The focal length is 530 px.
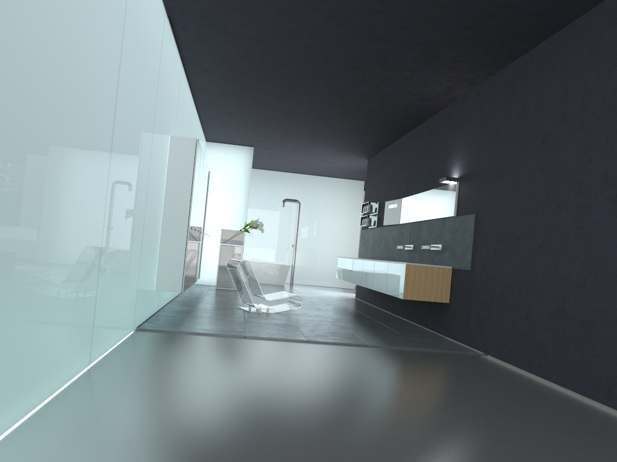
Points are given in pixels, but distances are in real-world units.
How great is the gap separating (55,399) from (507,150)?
5791mm

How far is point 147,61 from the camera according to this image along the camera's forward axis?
217 inches

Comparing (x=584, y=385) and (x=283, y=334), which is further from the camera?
(x=283, y=334)

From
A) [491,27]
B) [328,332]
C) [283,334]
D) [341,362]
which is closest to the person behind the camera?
[341,362]

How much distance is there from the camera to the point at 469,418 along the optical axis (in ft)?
12.9

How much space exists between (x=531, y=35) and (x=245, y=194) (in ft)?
30.2

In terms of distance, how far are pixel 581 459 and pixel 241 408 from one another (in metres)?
2.17

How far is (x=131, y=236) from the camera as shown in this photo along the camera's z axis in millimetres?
5560

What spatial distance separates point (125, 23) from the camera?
4.48 meters

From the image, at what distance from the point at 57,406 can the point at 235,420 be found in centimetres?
111

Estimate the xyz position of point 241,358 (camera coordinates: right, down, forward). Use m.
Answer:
(-0.67, 1.15, 5.31)

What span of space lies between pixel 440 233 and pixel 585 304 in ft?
12.6

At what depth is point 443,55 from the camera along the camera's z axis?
22.6 feet

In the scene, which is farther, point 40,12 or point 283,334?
point 283,334

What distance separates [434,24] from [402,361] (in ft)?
12.5

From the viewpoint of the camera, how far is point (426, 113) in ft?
31.6

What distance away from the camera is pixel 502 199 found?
682 cm

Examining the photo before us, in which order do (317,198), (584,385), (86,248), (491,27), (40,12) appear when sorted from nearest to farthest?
(40,12)
(86,248)
(584,385)
(491,27)
(317,198)

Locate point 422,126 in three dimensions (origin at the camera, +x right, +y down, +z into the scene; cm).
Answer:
(219, -224, 1028)

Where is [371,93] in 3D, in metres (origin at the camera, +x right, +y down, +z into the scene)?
(1.03, -2.44, 8.73)

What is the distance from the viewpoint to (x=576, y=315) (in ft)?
16.8

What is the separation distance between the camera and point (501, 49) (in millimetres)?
6513

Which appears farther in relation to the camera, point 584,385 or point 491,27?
point 491,27
